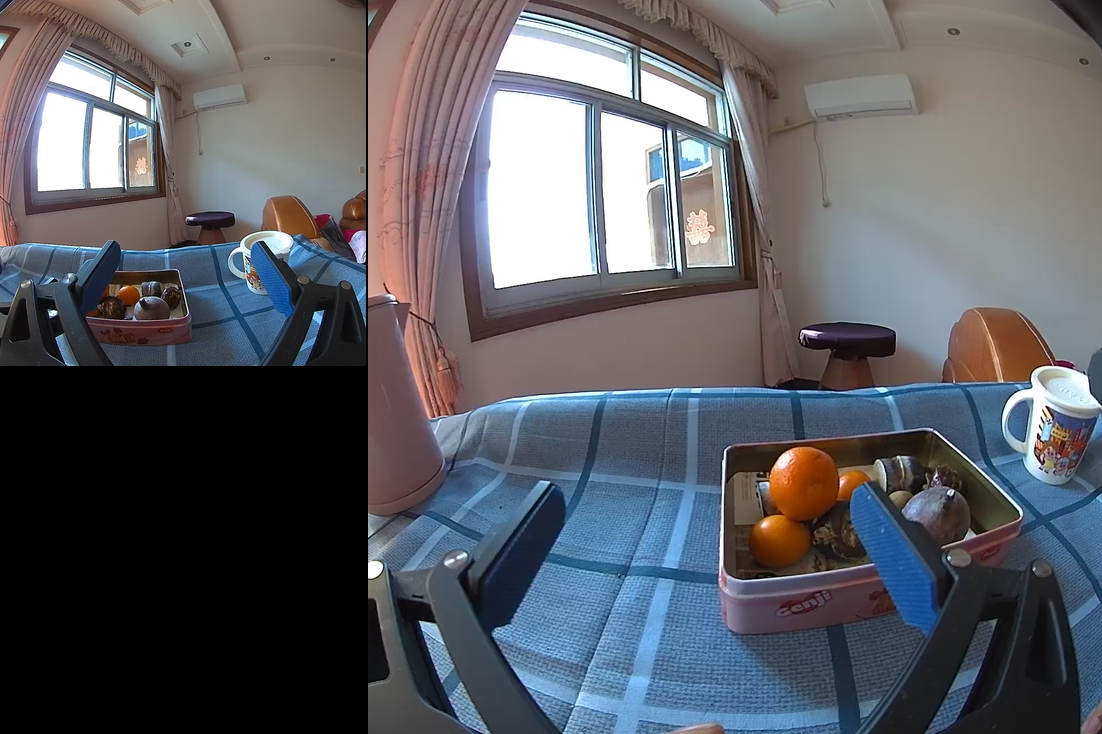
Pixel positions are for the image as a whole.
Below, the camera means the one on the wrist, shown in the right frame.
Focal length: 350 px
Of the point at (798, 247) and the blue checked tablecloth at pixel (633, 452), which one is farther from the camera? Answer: point at (798, 247)
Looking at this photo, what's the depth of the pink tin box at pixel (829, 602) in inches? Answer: 5.6
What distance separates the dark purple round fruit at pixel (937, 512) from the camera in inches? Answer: 7.0
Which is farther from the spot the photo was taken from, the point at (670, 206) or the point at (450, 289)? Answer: point at (670, 206)
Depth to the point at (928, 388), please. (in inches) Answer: 13.8
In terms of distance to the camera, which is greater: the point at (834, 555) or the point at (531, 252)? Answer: point at (531, 252)
